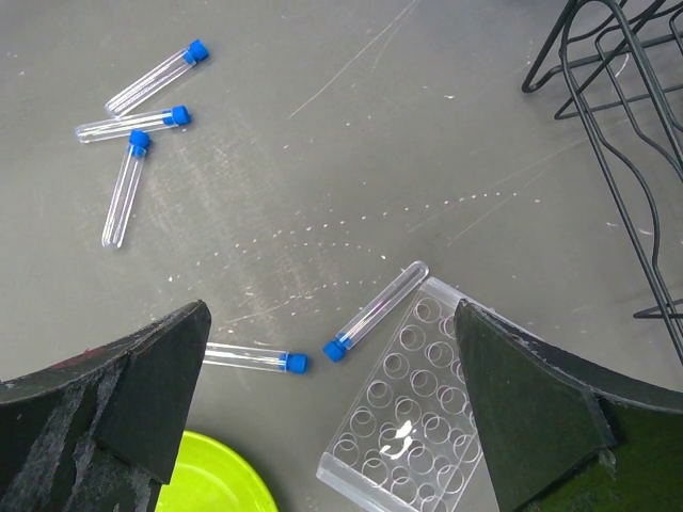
camera to the surface at column 139, row 494 distance pls
Tell me briefly.

Maybe 0.10 m.

Would you say the surface at column 356, row 176 lies more than 0.6 m from where the camera is?

no

Tell which is farther away: the surface at column 181, row 109 or the surface at column 486, row 418. Answer in a sentence.

That's the surface at column 181, row 109.

Is the camera more than 0.22 m away from the surface at column 338, row 198?

yes

Find the real distance, not the image one, between the surface at column 338, row 198 and the surface at column 356, row 176. Tell me briefly.

roughly 0.02 m

Say the depth of the surface at column 131, row 483. Answer in a sentence.

It's roughly 0.10 m from the lens.

How far into the scene is the surface at column 247, row 319, counting from the camera? Tell me briefly.

0.28 m or so.

